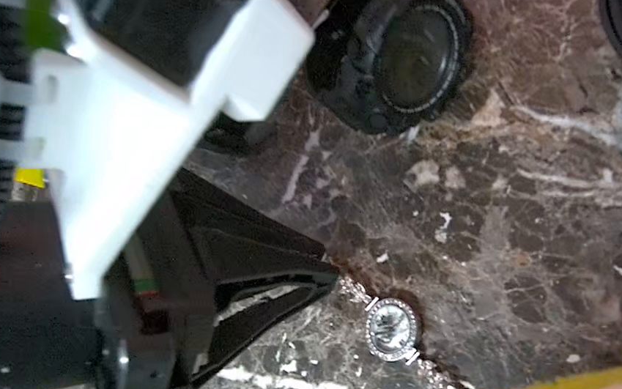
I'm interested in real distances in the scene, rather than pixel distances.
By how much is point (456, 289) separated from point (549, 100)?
79mm

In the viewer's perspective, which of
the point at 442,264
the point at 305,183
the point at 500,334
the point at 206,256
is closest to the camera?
the point at 206,256

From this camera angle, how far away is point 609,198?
178mm

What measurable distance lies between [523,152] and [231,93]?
13.0 centimetres

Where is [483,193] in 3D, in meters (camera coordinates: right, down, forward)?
(0.072, 0.001, 0.206)

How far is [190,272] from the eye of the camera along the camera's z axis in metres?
0.149

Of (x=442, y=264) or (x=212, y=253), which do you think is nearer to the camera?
(x=212, y=253)

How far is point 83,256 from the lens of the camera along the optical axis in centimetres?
13.2

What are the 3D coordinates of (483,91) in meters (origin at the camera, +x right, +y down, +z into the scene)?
(0.074, -0.039, 0.217)

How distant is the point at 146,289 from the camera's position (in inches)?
5.42

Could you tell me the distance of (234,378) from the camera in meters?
0.258

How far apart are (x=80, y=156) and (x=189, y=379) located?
0.203 ft

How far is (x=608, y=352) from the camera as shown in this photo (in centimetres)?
16.3

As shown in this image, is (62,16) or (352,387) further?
(352,387)

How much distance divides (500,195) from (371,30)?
3.08 inches

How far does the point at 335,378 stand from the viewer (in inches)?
8.81

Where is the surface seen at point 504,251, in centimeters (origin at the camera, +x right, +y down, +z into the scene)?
(7.9, 2.2, 19.4)

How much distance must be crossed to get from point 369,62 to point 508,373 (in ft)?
0.406

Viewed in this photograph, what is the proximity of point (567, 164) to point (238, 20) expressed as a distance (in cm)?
13.7

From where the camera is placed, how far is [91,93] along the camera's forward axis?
0.423 ft

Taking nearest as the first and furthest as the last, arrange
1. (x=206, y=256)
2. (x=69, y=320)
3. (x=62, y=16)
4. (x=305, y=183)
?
(x=62, y=16), (x=69, y=320), (x=206, y=256), (x=305, y=183)

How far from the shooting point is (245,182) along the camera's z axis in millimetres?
287

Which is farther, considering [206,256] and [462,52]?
[462,52]
